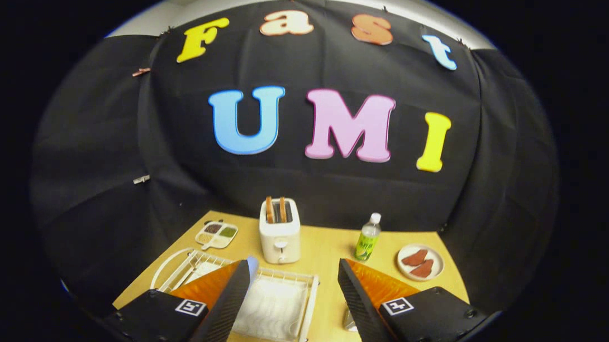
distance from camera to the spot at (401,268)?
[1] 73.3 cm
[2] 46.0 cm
[2] 46.0 cm
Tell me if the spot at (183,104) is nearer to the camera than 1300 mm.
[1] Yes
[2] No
[1] Yes
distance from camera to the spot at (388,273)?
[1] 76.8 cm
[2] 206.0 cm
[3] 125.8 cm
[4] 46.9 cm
[4] 46.9 cm
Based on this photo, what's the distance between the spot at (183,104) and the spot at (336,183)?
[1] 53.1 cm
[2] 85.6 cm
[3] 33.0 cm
[2] 85.6 cm
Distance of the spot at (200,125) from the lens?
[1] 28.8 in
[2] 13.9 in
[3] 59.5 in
[1] 28.8 in
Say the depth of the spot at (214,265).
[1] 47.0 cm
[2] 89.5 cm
[1] 47.0 cm
